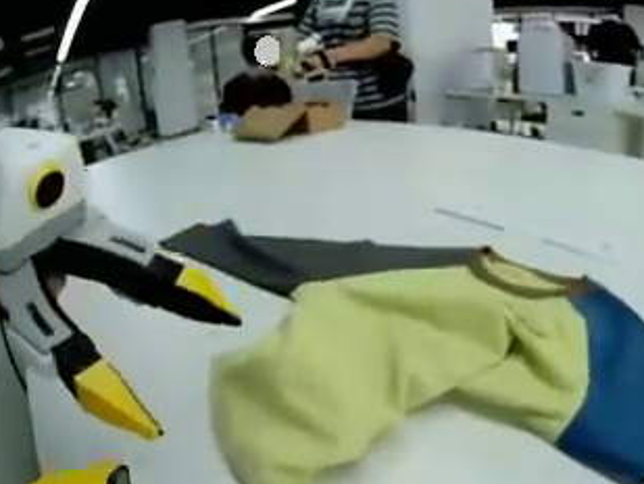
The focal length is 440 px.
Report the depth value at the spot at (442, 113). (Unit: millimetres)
Relative to the camera, the spot at (442, 113) sits at a depth of 3011 millimetres.
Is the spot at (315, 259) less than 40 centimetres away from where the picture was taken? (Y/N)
N
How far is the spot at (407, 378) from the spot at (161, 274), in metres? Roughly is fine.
The estimated distance from the spot at (161, 274) to the spot at (407, 378) is 0.17 metres.
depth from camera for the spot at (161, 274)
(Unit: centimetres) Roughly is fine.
The range from the camera to the spot at (161, 274) is 26 centimetres.
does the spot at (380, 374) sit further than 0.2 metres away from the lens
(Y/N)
Y
